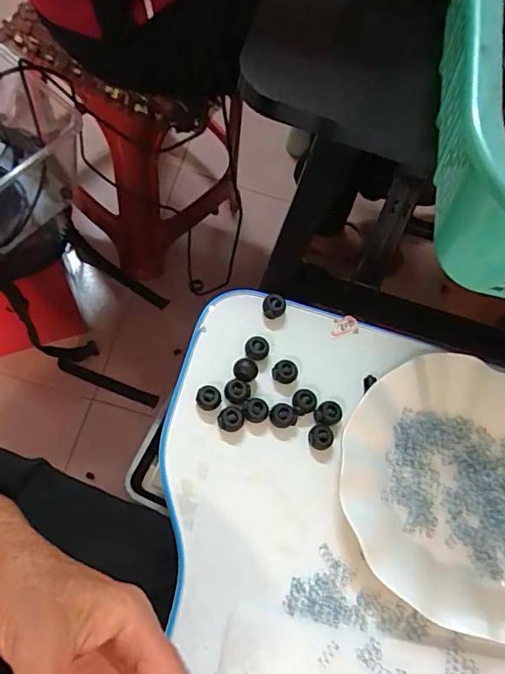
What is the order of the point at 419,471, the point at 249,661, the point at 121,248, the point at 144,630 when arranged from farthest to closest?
1. the point at 121,248
2. the point at 419,471
3. the point at 249,661
4. the point at 144,630

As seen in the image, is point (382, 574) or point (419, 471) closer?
point (382, 574)

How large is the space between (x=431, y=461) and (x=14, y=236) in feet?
2.063

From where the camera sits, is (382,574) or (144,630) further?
(382,574)

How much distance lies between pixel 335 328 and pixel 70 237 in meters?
0.879

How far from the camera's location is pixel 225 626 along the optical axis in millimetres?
303

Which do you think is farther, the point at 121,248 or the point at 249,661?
the point at 121,248

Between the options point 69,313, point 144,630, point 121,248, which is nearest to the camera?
point 144,630

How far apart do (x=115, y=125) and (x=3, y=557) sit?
0.705 m

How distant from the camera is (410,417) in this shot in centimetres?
36.8

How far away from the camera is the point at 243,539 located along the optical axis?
32.5 centimetres

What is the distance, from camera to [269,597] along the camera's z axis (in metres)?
0.312

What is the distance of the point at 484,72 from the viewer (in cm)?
23.3

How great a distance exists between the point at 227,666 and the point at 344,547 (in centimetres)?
10.7

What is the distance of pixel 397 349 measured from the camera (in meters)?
0.395

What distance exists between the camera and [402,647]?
0.307 metres

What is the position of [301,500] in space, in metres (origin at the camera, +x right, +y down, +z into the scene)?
(0.034, 0.116, 0.341)

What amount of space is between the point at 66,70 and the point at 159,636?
2.455 ft

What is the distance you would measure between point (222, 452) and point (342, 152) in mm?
230

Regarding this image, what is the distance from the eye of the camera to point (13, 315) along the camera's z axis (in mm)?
883

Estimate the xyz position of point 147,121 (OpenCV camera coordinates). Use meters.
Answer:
(-0.155, -0.309, 0.759)

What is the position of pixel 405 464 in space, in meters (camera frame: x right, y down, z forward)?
(0.109, 0.094, 0.357)

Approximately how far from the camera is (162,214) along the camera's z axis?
1.000 metres
